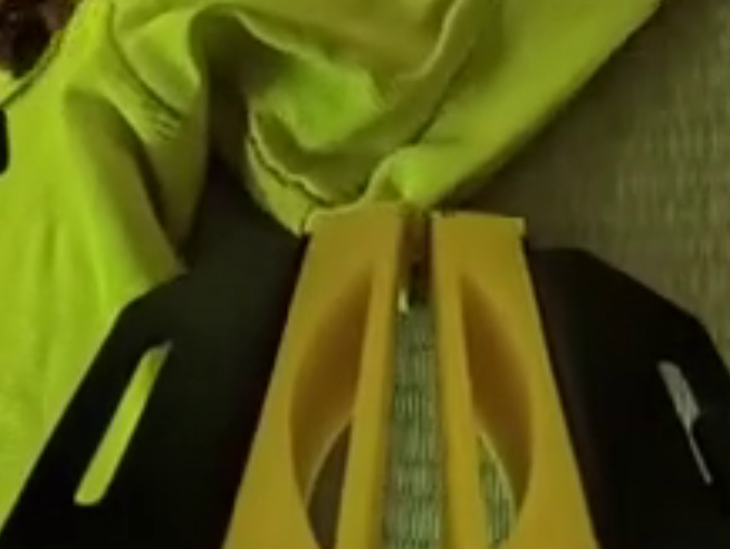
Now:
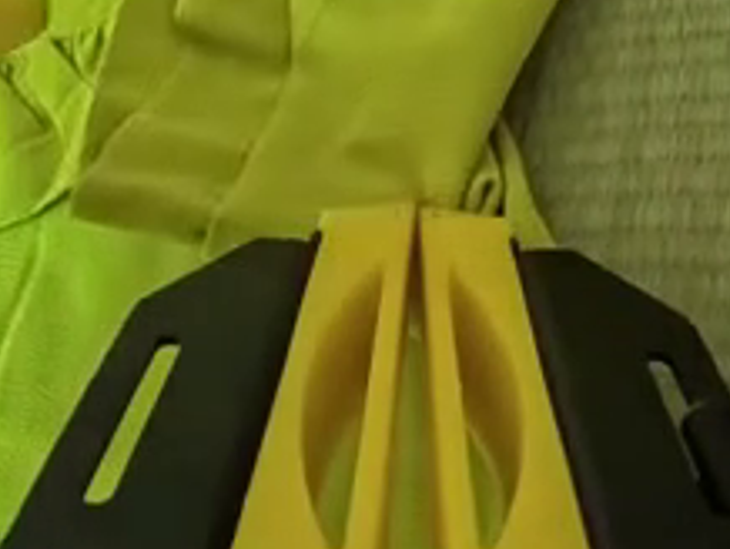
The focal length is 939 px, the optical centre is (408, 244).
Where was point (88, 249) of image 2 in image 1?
out of view
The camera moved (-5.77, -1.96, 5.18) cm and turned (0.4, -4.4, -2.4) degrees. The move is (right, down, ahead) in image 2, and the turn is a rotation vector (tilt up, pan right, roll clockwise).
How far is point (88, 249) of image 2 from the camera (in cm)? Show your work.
Same point in image 1: out of view, so can't triangulate
Estimated depth ≈ 30.3 cm
